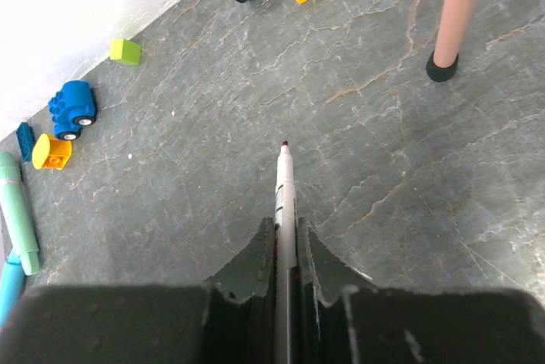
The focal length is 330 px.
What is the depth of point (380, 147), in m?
0.261
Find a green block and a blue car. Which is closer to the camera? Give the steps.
Green block: pixel (124, 52), depth ≈ 40.5 cm
Blue car: pixel (71, 108), depth ≈ 45.3 cm
Comparison: 40.5 < 45.3
Closer: green block
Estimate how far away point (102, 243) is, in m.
0.473
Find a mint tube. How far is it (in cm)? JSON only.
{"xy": [15, 209], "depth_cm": 57.4}
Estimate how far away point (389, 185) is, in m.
0.257
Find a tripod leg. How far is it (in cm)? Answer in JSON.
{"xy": [447, 39], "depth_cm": 17.9}
